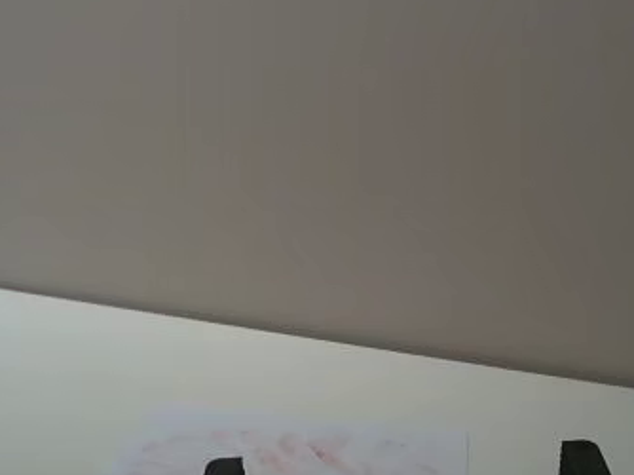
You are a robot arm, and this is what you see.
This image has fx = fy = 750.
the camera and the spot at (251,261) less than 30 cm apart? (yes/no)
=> No.
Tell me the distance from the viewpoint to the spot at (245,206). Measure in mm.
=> 578 mm.
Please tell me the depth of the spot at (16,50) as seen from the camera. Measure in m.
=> 0.605 m.
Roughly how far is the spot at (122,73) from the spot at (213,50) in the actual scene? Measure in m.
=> 0.079 m.
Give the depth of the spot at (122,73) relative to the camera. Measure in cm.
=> 57.9 cm.
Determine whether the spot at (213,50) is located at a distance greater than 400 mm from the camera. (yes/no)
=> Yes.
